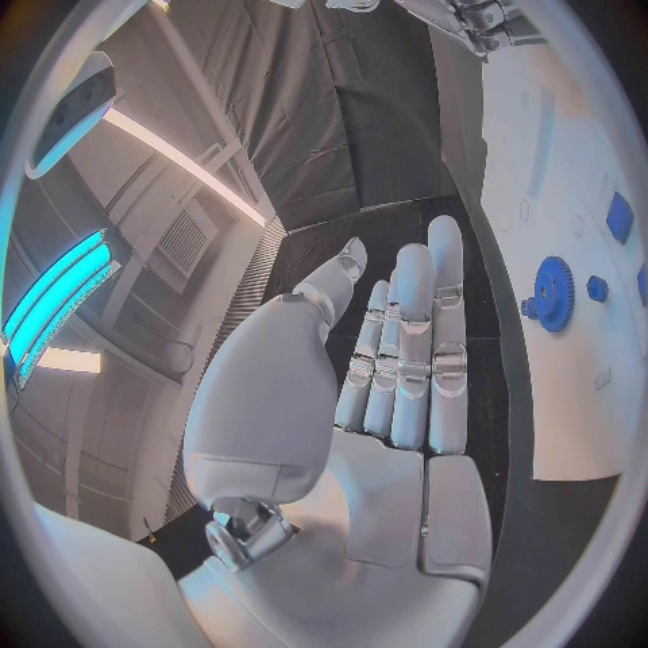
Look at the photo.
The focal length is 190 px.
the surface at 284,132 or the surface at 489,357 nearer to camera
Return JSON.
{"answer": "surface at 489,357"}

Can you tell how far the surface at 234,224 is from the camera, in inches? Round it. Return JSON.
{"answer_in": 69}

how far is the surface at 273,161 from the surface at 284,132 in real life
Give it in inches. Round it. Return JSON.
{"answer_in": 7}

Next, the distance between the surface at 189,380 and the surface at 374,236. Give it in inches. Round it. Return JSON.
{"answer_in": 59}

